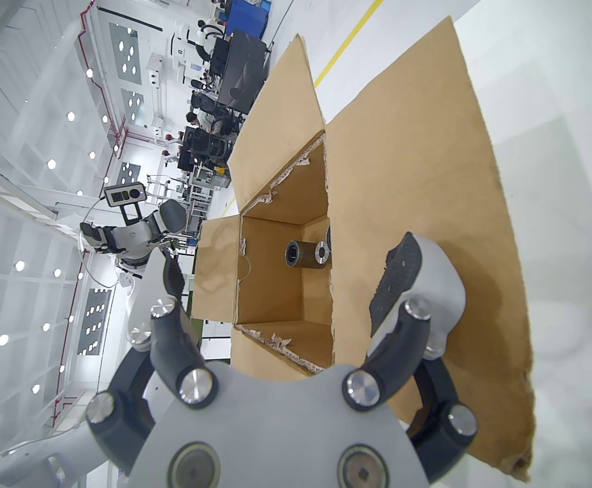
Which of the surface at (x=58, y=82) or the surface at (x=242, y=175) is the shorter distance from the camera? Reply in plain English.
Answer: Of the two, the surface at (x=58, y=82) and the surface at (x=242, y=175), the one nearest the camera is the surface at (x=242, y=175).
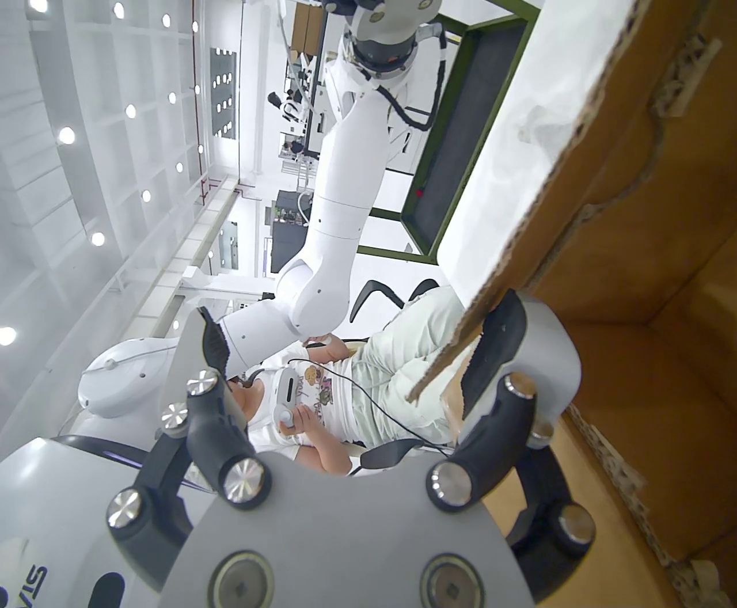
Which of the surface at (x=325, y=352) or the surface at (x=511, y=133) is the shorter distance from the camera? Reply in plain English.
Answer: Of the two, the surface at (x=325, y=352) and the surface at (x=511, y=133), the one nearest the camera is the surface at (x=511, y=133).
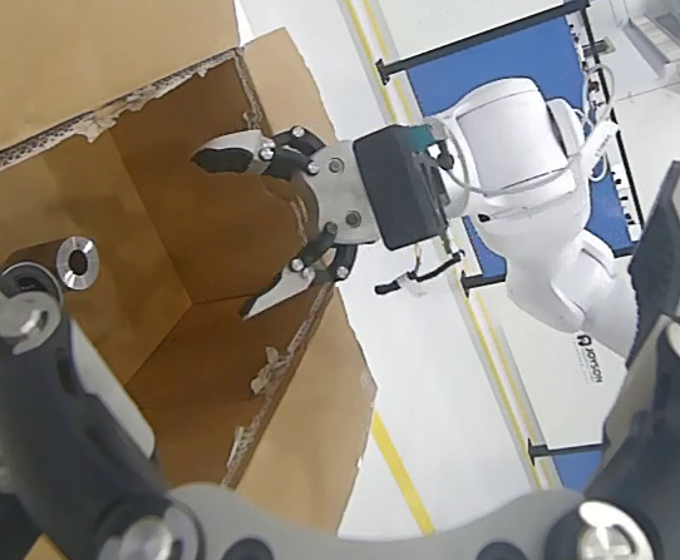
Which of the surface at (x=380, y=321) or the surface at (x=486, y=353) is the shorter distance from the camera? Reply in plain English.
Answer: Of the two, the surface at (x=380, y=321) and the surface at (x=486, y=353), the one nearest the camera is the surface at (x=380, y=321).
